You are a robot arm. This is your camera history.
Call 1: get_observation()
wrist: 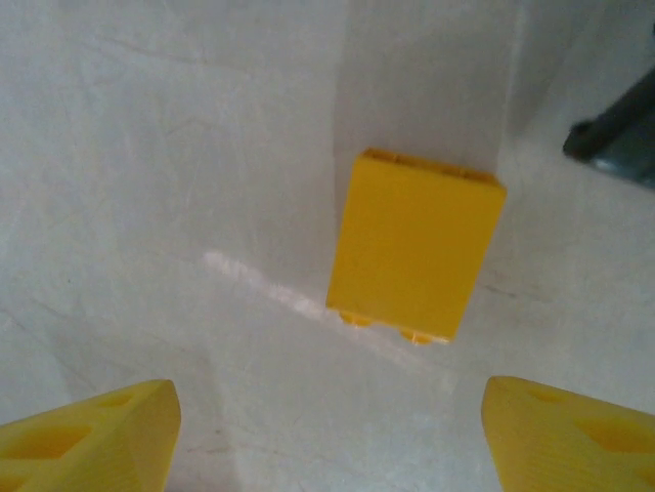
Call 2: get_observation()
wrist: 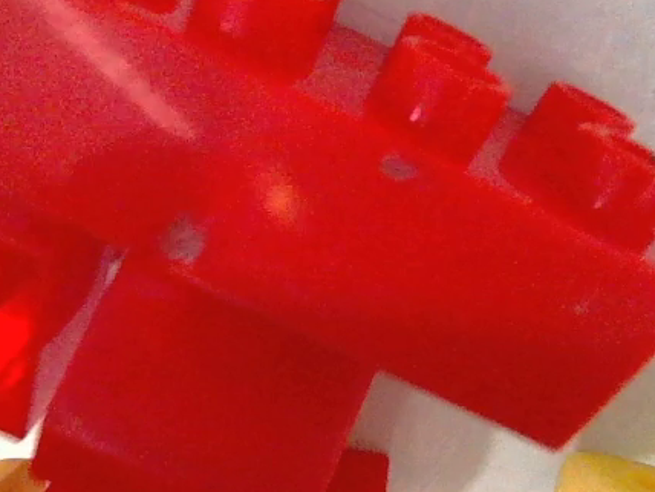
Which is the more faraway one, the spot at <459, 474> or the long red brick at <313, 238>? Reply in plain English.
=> Probably the spot at <459, 474>.
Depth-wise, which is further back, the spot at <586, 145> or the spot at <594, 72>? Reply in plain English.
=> That would be the spot at <594, 72>.
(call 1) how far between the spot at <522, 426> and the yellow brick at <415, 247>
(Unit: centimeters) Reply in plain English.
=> The distance is about 4.0 centimeters.
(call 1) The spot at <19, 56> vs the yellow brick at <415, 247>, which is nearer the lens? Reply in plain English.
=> The yellow brick at <415, 247>, by the look of it.
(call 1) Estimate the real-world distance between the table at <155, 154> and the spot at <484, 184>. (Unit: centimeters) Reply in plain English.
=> Estimated: 8.7 centimeters.
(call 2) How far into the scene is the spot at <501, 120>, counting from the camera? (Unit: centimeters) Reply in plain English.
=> Close to 6.5 centimeters.
